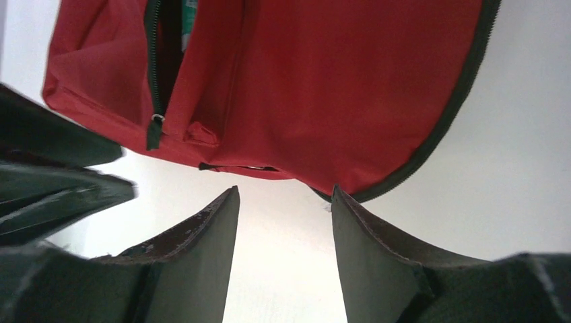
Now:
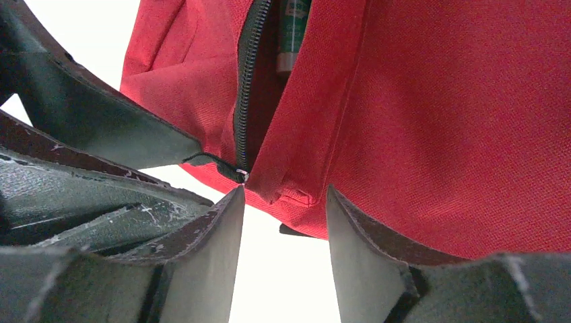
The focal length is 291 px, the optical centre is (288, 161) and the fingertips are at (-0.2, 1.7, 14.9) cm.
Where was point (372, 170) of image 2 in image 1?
[257, 109]
